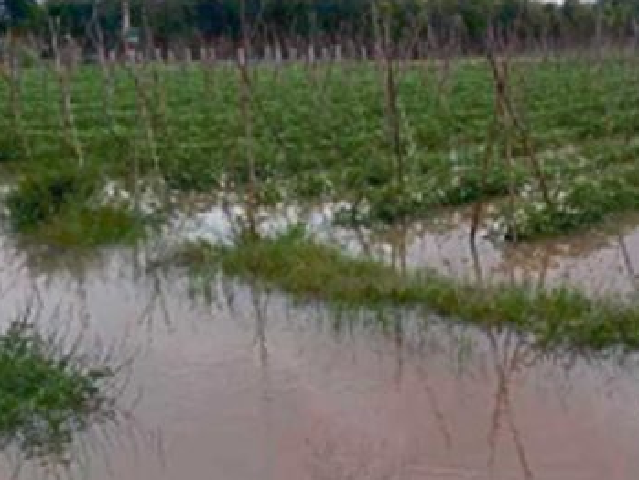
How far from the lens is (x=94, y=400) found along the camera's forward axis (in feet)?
21.6

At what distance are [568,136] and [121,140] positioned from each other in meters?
7.32

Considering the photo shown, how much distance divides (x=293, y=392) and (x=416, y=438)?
112 centimetres

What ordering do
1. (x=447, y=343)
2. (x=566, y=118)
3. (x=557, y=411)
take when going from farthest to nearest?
(x=566, y=118) → (x=447, y=343) → (x=557, y=411)

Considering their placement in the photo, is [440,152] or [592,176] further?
[440,152]

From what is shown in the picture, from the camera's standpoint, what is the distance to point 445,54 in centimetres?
1924

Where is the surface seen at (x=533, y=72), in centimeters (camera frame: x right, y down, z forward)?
(633, -496, 3094)

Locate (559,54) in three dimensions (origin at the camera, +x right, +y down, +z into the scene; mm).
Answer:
(7850, -6095, 34228)

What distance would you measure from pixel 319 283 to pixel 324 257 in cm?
64

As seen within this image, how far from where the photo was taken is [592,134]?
58.7ft

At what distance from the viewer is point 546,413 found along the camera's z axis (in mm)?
6208

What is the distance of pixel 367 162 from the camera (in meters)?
14.5

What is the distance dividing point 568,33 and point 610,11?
33.9ft

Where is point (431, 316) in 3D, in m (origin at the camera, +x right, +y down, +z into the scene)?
(0.87, 0.59, 8.13)

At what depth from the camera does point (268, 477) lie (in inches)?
217

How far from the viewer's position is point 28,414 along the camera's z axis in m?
6.24

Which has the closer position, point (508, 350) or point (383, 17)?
point (508, 350)

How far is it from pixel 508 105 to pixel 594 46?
75.7 feet

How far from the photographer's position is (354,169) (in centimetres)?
1423

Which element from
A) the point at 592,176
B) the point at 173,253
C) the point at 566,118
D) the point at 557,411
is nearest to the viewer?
the point at 557,411

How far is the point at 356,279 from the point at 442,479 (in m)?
3.66

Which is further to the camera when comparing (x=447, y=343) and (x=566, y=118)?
(x=566, y=118)

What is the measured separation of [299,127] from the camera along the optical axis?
19.0 meters
